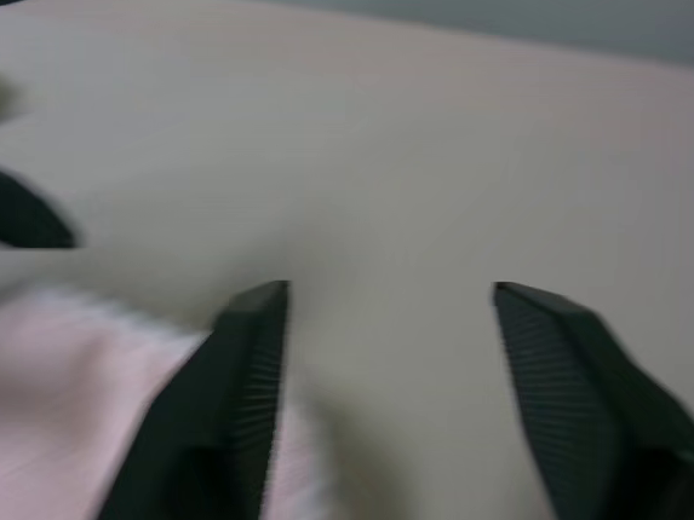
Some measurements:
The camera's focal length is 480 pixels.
**Question:** What's the range from the camera to pixel column 136, row 456? I need it in inches. Answer in JSON.
**Answer:** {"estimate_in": 2.4}

**Question:** What's the range from the camera to pixel column 259, row 335? I need it in inches. Answer in JSON.
**Answer:** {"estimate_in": 3.0}

**Question:** What's the range from the camera to pixel column 164, row 405? I need it in inches. Answer in JSON.
**Answer:** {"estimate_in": 2.6}

**Question:** What's the range from the camera to pixel column 502, row 300? I need it in inches. Answer in JSON.
**Answer:** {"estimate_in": 3.9}

**Question:** What's the range from the camera to pixel column 45, row 226? I need it in inches. Answer in JSON.
**Answer:** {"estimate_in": 7.1}

**Question:** What's the range from the camera to pixel column 644, row 379? I need it in inches. Answer in JSON.
**Answer:** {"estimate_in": 2.7}

**Question:** What's the distance between pixel column 259, row 335 and pixel column 502, row 300? I need it in inches. Answer in JSON.
**Answer:** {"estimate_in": 2.0}

